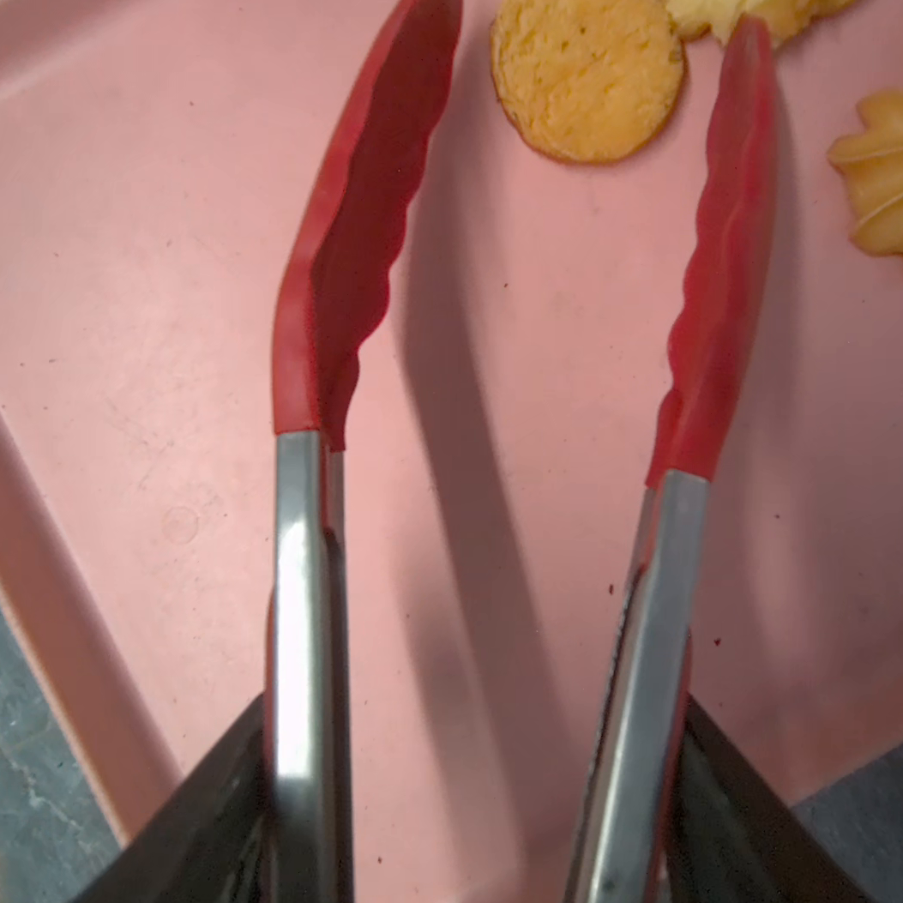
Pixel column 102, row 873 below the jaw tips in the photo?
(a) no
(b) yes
b
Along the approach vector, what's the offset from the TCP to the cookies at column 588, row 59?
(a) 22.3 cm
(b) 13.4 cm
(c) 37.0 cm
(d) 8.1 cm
d
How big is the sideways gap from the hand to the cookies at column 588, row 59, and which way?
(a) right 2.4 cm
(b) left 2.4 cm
a
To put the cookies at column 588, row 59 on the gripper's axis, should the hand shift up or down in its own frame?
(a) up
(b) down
a
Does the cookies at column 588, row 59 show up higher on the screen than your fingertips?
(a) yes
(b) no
a
